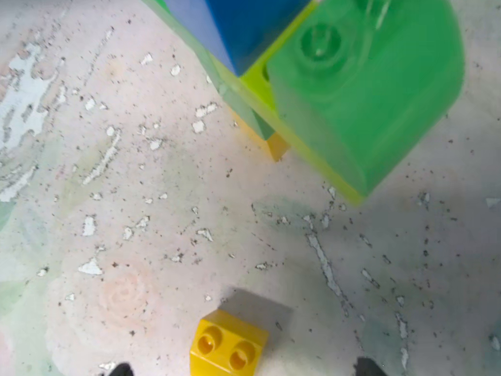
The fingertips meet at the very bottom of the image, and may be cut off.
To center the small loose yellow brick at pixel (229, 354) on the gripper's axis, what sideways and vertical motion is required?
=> 0.2 in left, 1.7 in down
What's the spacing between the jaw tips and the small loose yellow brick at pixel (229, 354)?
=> approx 2.3 in
